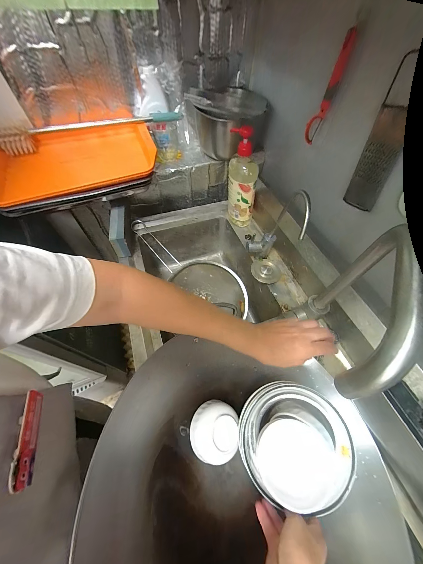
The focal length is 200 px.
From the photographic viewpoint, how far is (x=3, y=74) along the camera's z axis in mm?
558

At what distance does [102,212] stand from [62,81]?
38.2 cm

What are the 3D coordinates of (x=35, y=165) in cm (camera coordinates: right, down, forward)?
(-55.3, -36.5, 63.6)

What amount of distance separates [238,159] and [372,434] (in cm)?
69.9

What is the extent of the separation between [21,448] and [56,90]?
92.3cm

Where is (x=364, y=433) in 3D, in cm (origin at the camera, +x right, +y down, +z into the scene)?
(29.5, 29.3, 39.0)

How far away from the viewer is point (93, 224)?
31.56 inches

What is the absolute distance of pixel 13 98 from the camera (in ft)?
1.93

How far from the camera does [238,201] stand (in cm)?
63.9

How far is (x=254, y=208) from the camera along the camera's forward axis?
68.5cm

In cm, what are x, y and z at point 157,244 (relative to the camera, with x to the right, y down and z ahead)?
(-20.5, -14.3, 76.9)

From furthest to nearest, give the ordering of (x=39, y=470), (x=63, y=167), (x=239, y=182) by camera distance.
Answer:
(x=63, y=167), (x=239, y=182), (x=39, y=470)

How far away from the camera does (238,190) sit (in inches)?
23.96

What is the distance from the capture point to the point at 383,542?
1.076 ft

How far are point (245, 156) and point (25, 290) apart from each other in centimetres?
57.0

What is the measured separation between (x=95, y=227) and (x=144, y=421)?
2.439 ft

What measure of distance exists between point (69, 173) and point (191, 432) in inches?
32.28

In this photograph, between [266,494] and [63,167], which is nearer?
[266,494]

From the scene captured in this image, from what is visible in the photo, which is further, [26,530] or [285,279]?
[285,279]

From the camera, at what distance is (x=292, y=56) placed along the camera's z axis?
2.427 ft

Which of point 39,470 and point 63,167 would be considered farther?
point 63,167

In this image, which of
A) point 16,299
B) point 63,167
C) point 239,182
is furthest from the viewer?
point 63,167

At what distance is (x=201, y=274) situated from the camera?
75.6 cm
